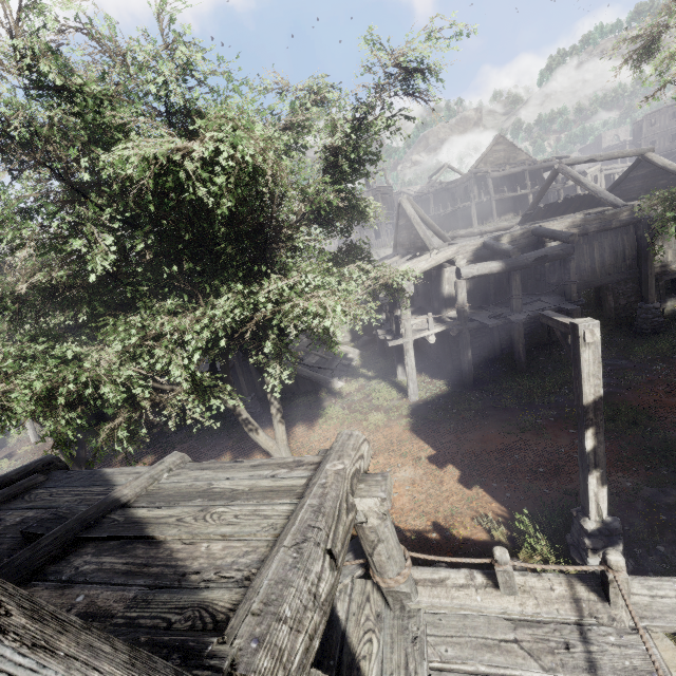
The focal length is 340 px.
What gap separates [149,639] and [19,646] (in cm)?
64

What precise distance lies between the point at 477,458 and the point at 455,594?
6.44m

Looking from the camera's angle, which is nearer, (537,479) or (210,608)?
(210,608)

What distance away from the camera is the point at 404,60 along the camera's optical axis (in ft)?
22.6

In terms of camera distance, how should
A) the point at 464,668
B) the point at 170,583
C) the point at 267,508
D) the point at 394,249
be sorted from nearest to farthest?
the point at 170,583, the point at 267,508, the point at 464,668, the point at 394,249

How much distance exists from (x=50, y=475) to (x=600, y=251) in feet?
67.3

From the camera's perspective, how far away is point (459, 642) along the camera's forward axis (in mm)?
3922

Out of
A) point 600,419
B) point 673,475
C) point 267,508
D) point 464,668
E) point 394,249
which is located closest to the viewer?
point 267,508

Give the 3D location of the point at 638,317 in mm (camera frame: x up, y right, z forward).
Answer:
(901, 13148, 14789)

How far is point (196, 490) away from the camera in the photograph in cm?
329

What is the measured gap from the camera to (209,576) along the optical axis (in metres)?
2.10

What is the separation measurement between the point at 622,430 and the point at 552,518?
4.49 m

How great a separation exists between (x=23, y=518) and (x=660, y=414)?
14.0m

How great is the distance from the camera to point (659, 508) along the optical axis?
23.3 feet

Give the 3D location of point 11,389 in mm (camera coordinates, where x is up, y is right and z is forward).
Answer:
(-913, -5826, 6023)

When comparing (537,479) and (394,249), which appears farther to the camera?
(394,249)

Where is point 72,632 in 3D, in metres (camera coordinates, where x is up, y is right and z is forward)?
(-1.01, -0.91, 1.16)

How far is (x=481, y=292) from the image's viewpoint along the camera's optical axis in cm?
1595

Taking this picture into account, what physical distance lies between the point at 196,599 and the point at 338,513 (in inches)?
37.5

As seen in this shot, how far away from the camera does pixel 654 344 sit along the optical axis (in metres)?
13.5

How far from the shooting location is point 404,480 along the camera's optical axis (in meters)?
10.1

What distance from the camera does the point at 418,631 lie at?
4055 millimetres

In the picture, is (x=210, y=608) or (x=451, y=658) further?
(x=451, y=658)
